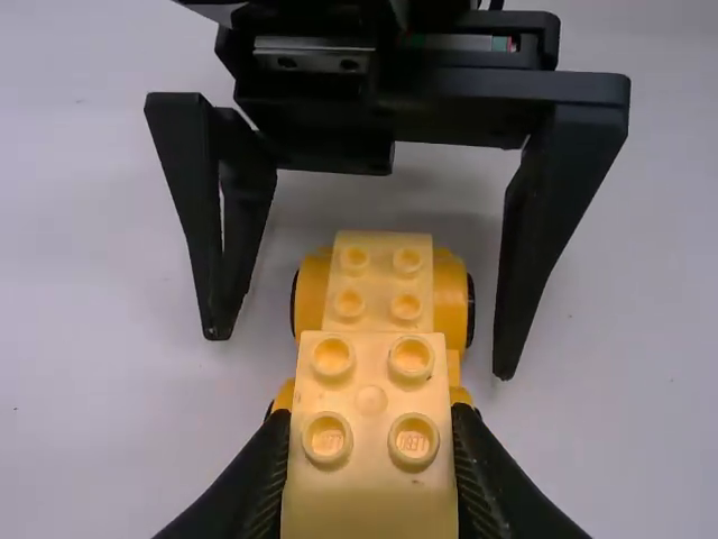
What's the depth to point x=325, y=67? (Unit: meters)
approx. 0.13 m
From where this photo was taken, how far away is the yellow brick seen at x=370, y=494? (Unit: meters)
approx. 0.08 m
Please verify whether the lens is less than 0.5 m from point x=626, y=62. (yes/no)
yes
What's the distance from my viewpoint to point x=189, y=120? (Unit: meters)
approx. 0.13 m
